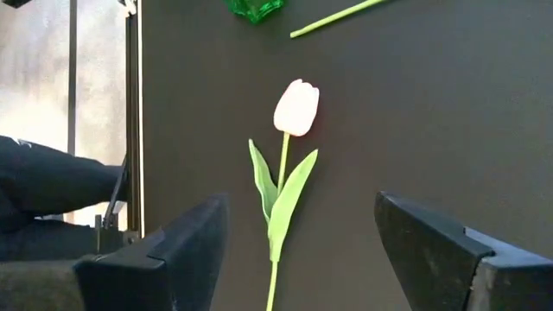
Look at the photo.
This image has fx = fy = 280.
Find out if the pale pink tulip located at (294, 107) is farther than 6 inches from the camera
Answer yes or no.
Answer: Yes
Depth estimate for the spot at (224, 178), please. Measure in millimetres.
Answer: About 282 millimetres
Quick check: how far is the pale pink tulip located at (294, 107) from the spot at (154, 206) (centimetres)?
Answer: About 20.0 centimetres
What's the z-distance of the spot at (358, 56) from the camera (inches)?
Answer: About 9.5 inches
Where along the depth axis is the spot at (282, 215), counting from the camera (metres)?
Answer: About 0.237 metres
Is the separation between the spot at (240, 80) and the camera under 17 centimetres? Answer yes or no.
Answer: No
